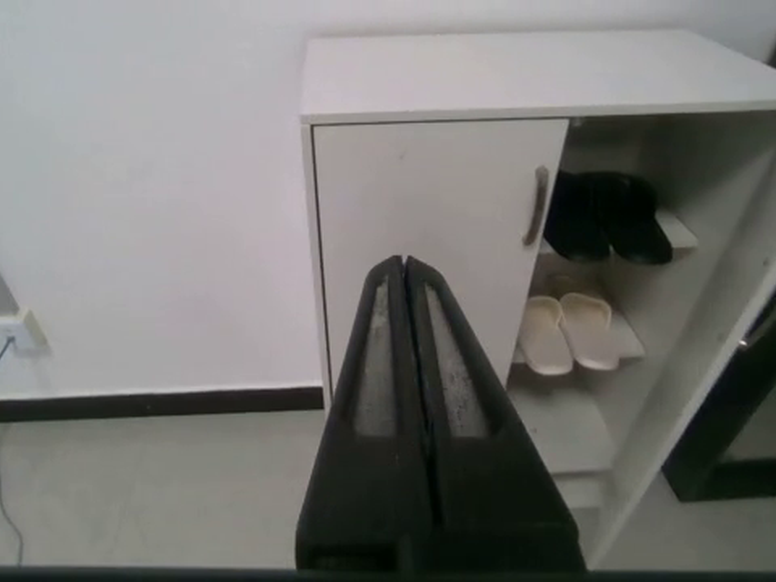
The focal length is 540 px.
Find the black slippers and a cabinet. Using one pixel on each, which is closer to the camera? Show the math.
Black slippers: pixel (605, 214), depth ~ 70.3 cm
Cabinet: pixel (540, 73), depth ~ 53.4 cm
Depths: 53.4 < 70.3
Answer: cabinet
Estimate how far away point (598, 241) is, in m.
0.663
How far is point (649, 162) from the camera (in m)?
0.794
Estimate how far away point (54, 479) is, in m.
1.042
